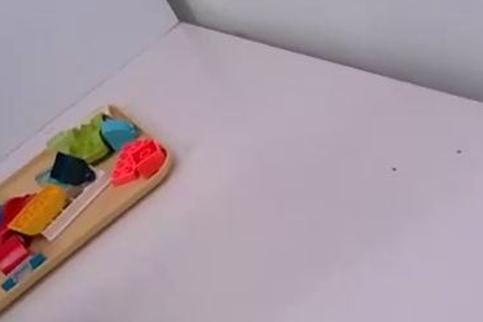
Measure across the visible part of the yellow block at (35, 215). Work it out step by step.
Real size ≈ 6.3 cm
Endpoints: (19, 232), (62, 189)
Size in the image = √((62 - 19)² + (232 - 189)²) = 61 px
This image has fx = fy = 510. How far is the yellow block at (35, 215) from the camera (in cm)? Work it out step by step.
Depth = focal length × real size / size in the image = 510 × 6.3 / 61 = 52.7 cm
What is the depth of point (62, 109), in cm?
84.2
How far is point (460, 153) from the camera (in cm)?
37.5
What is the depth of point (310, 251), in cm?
37.3
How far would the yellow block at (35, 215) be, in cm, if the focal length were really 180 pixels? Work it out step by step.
Depth = focal length × real size / size in the image = 180 × 6.3 / 61 = 18.6 cm
